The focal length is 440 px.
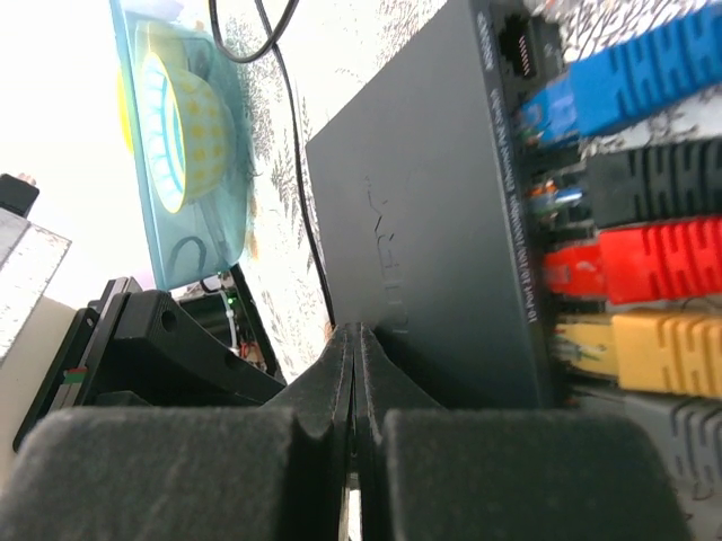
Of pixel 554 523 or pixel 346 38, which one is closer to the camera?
pixel 554 523

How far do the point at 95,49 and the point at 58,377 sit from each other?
21.91 inches

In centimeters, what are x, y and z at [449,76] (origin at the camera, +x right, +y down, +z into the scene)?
(1.9, -4.2, 9.3)

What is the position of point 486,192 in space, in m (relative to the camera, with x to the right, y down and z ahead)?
(0.025, -0.017, 0.089)

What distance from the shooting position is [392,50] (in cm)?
13.4

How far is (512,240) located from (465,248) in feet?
0.04

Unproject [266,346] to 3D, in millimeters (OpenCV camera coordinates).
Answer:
(-76, 57, 358)

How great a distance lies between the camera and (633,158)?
0.07 meters

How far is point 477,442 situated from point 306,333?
9.41 inches

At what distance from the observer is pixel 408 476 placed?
0.03 metres

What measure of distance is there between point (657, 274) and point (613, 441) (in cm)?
4.5

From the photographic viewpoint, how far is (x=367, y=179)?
132 millimetres

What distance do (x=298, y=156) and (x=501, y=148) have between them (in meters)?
0.15

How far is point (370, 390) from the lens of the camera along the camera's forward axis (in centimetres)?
8.8

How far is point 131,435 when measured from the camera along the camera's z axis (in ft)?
0.11

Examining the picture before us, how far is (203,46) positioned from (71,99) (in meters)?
0.36

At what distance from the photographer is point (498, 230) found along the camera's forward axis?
0.09 meters

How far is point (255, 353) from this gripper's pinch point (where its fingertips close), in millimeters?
284

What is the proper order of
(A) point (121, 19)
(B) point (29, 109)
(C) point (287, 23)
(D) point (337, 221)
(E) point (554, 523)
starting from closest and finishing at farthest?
(E) point (554, 523) < (D) point (337, 221) < (C) point (287, 23) < (A) point (121, 19) < (B) point (29, 109)

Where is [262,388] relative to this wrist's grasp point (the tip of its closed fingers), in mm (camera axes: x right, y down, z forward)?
(-38, 26, 28)

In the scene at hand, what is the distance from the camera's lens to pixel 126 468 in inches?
1.24

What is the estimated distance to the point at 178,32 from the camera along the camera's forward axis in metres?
0.30

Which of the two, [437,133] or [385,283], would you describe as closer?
[437,133]

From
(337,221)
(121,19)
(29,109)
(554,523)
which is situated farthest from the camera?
(29,109)

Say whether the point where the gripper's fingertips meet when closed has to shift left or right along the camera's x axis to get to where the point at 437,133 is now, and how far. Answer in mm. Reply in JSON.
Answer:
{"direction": "right", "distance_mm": 18}

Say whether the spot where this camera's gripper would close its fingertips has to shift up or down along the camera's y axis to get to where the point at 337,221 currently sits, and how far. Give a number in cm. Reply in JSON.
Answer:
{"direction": "up", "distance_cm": 3.8}
